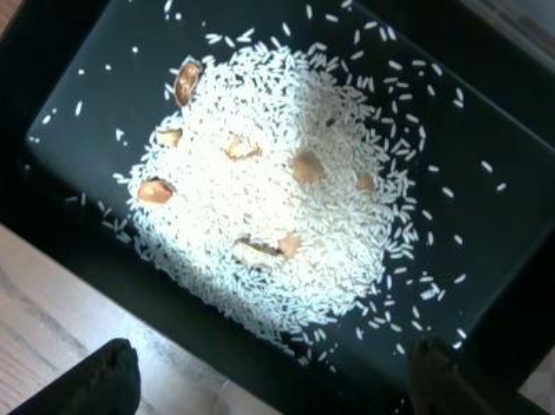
**how far do the fingers have to go forward to get to the black tray located at (516, 231)
Tell me briefly.**
Around 13.1 cm forward.

**In this picture, the black tray located at (516, 231) is left of the gripper or right? Answer in a sentence.**
That's right.

